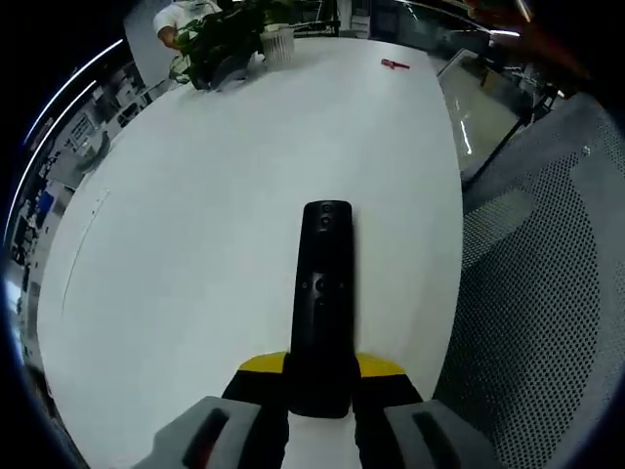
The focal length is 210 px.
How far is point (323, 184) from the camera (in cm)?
18.2
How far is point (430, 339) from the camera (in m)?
0.12
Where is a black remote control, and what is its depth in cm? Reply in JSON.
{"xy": [319, 363], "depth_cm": 9.9}
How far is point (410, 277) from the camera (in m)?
0.14
